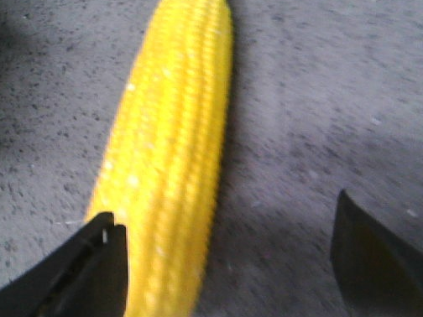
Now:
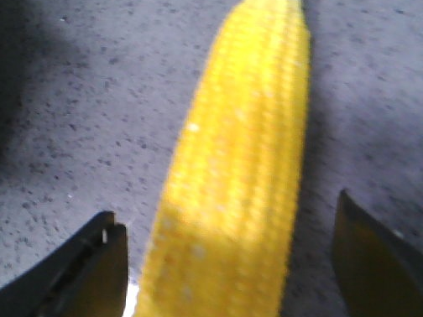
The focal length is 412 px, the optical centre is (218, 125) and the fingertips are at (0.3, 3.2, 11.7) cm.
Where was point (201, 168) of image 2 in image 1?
[135, 117]
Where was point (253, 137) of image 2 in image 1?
[178, 89]
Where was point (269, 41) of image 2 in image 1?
[193, 14]
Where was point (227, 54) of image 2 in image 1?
[158, 26]
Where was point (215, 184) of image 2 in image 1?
[146, 127]
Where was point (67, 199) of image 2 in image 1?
[30, 168]
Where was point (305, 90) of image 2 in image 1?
[225, 53]
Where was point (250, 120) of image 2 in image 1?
[175, 76]
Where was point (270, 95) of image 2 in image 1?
[193, 56]
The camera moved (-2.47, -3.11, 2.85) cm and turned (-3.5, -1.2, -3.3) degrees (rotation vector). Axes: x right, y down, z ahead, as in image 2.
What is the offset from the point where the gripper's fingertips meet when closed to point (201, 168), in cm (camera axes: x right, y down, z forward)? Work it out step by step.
Same point in image 1: (135, 117)
Lens distortion: small
Without the rotation = (135, 117) rotated by (3.5, 1.2, 3.3) degrees = (145, 87)
Shift in y = 87 − 168 = -81 px
Pixels from centre = 87 − 125 = -38 px
Depth = (focal length × move down − pixels from centre × move ahead) ÷ shift = (412 × (-3.11) − (-38) × 2.85) ÷ (-81) = (-1281.32 − (-108.3)) ÷ (-81) = -1173.02 ÷ (-81) = 14.5 cm
Right of the camera = (x − centre x) × depth ÷ focal length = (201 − 218) × 14.5 ÷ 412 = -0.6 cm
Down from the camera = (y − centre y) × depth ÷ focal length = (168 − 125) × 14.5 ÷ 412 = 1.5 cm
Offset = (right, down, depth) − fingertips = (-0.6, 1.5, 14.5) − (0.3, 3.2, 11.7) = (-0.9, -1.7, 2.8) cm
Is that point where the fingertips would close? no
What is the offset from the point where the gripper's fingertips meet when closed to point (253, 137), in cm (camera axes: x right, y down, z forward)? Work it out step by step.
Same point in image 1: (178, 89)
Lens distortion: small
Without the rotation = (178, 89) rotated by (3.5, 1.2, 3.3) degrees = (189, 62)
Shift in y = 62 − 137 = -75 px
Pixels from centre = 62 − 125 = -63 px
Depth = (focal length × move down − pixels from centre × move ahead) ÷ shift = (412 × (-3.11) − (-63) × 2.85) ÷ (-75) = (-1281.32 − (-179.55)) ÷ (-75) = -1101.77 ÷ (-75) = 14.7 cm
Right of the camera = (x − centre x) × depth ÷ focal length = (253 − 218) × 14.7 ÷ 412 = 1.2 cm
Down from the camera = (y − centre y) × depth ÷ focal length = (137 − 125) × 14.7 ÷ 412 = 0.4 cm
Offset = (right, down, depth) − fingertips = (1.2, 0.4, 14.7) − (0.3, 3.2, 11.7) = (0.9, -2.8, 3.0) cm
Is that point where the fingertips would close? no
